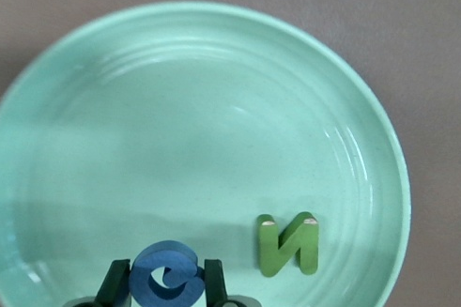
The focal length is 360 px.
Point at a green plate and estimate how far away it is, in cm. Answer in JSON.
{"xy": [178, 121], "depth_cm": 17.5}
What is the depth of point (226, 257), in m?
0.190
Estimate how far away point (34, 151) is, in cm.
17.5
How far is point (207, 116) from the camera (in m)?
0.174
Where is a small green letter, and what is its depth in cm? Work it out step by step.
Position in the image: (299, 239)
Edges: (259, 245), (317, 243)
Span in the image = sqrt((317 - 259)^2 + (245 - 243)^2) = 58 px
True span ≈ 2.9 cm
Depth = focal length * true span / span in the image = 360 * 2.9 / 58 = 18.0 cm
